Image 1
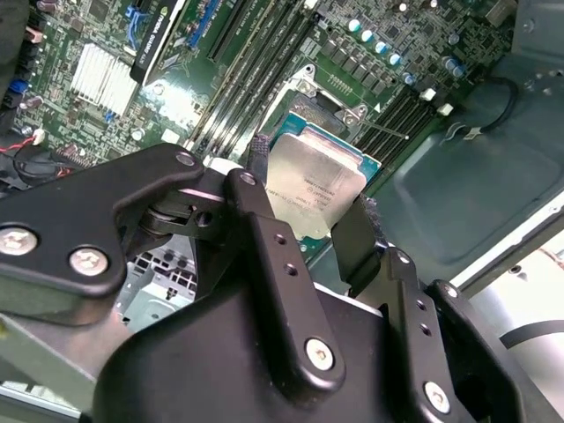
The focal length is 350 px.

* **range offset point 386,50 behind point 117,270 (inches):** 8
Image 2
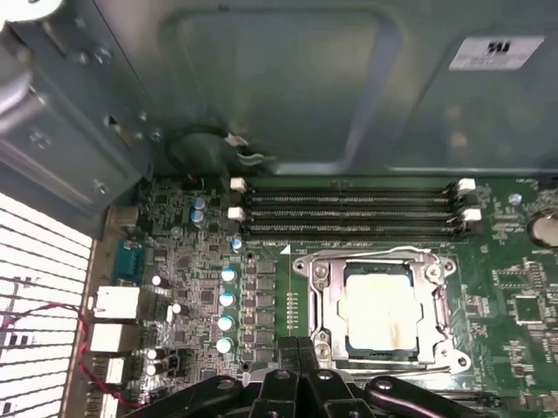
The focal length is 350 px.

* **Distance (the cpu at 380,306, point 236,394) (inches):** 5
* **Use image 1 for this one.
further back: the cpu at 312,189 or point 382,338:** cpu at 312,189
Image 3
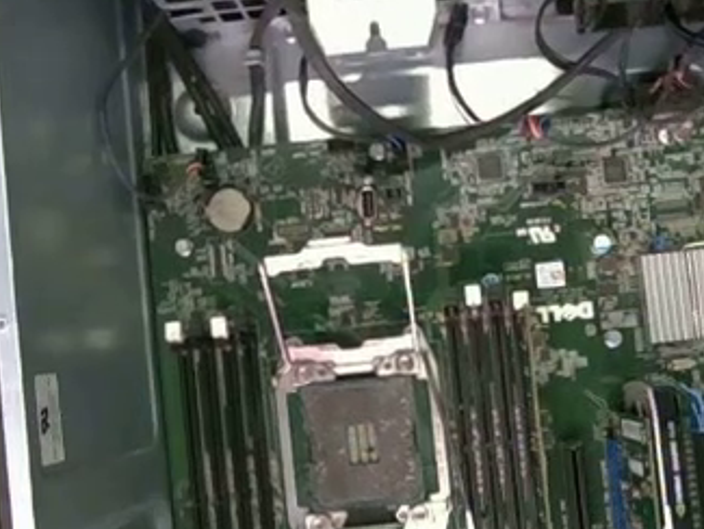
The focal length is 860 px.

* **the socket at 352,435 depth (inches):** 15
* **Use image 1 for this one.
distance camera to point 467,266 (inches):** 8
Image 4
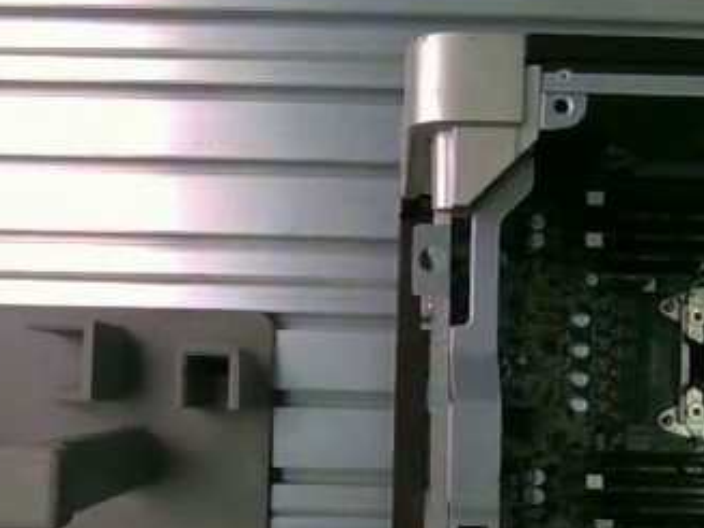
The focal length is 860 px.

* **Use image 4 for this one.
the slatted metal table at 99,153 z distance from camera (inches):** 18
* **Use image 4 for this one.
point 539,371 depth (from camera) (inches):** 16
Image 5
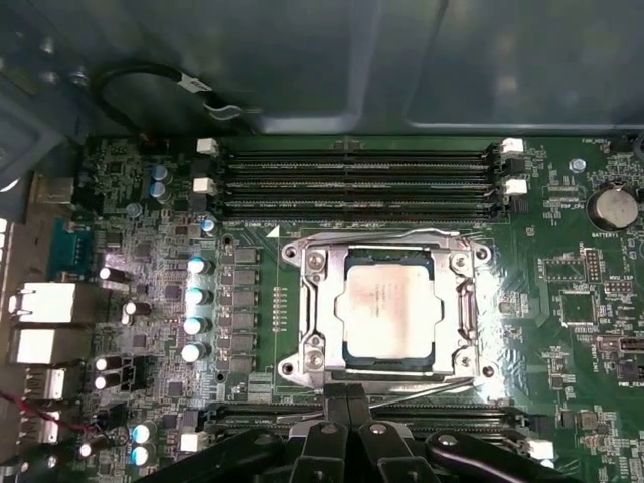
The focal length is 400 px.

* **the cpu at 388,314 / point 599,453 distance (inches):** 4
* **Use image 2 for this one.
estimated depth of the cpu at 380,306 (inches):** 8
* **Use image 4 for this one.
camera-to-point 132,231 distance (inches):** 18
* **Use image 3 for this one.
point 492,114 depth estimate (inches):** 16
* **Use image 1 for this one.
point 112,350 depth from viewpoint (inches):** 2
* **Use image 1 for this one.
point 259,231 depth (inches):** 3
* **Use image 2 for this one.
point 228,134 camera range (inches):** 8
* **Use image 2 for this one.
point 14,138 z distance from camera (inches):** 4
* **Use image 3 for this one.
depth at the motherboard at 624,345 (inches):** 15
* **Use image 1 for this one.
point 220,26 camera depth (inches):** 10
